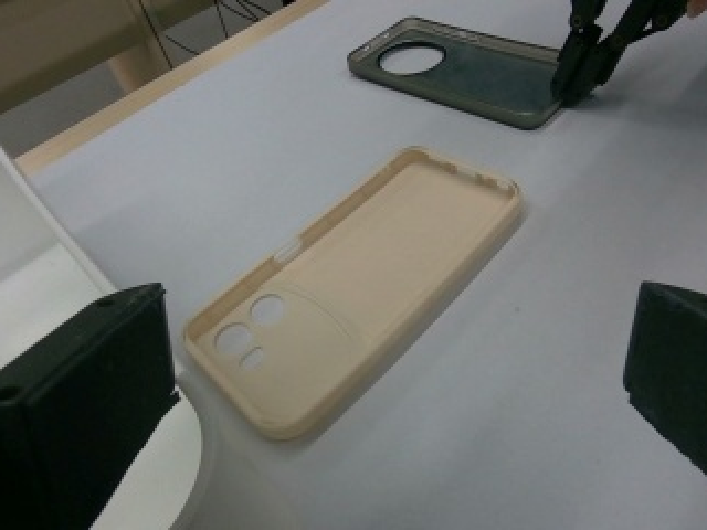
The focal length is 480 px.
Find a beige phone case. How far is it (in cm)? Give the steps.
Position in the image: (332, 305)
Edges: (226, 394), (491, 177)
Size in pixels = √((491 − 226)² + (394 − 177)²) = 343 px
Actual size ≈ 17.1 cm
Depth = focal length × actual size ÷ size in pixels = 480 × 17.1 ÷ 343 = 23.9 cm
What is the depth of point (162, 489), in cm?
18.0
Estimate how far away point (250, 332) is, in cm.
22.2
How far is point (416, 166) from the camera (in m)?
0.283
